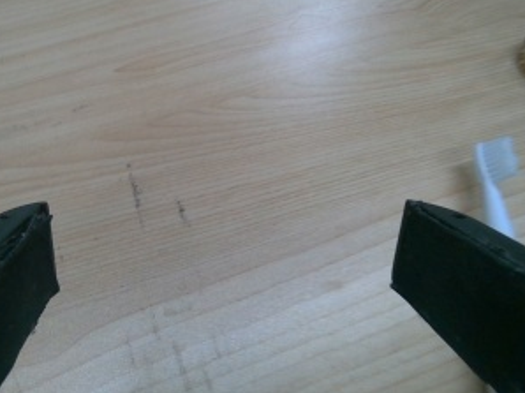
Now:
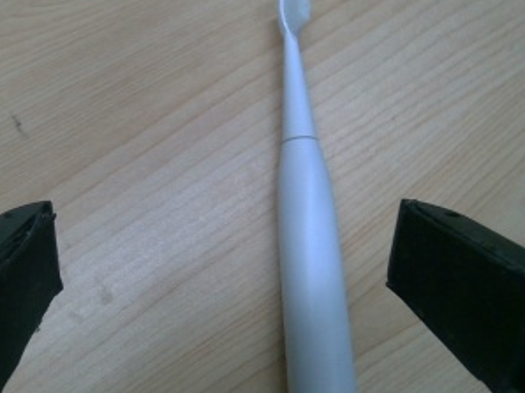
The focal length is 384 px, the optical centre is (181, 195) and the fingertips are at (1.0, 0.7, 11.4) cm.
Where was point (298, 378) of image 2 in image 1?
out of view
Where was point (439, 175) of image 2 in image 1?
out of view
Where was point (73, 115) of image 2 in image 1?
[240, 214]
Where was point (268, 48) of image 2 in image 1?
[454, 191]
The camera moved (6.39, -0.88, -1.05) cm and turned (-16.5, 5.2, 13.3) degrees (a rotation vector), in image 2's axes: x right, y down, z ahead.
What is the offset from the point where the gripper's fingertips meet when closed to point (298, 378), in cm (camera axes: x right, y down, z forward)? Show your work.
Match in image 1: out of view, so can't triangulate
Estimated depth ≈ 14.8 cm
Right of the camera = (x - centre x) * depth / focal length = (298 - 181) * 14.8 / 384 = 4.5 cm
Down from the camera = (y - centre y) * depth / focal length = (378 - 195) * 14.8 / 384 = 7.1 cm
Offset = (right, down, depth) - fingertips = (4.5, 7.1, 14.8) - (1.0, 0.7, 11.4) = (3.5, 6.4, 3.4) cm
Between the fingers? no
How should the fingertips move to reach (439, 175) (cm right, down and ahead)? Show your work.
Match in image 1: out of view, so can't triangulate
Estimated depth ≈ 17.7 cm
Right of the camera = (x - centre x) * depth / focal length = (439 - 181) * 17.7 / 384 = 11.9 cm
Down from the camera = (y - centre y) * depth / focal length = (175 - 195) * 17.7 / 384 = -0.9 cm
Offset = (right, down, depth) - fingertips = (11.9, -0.9, 17.7) - (1.0, 0.7, 11.4) = (10.9, -1.6, 6.3) cm
Between the fingers? no
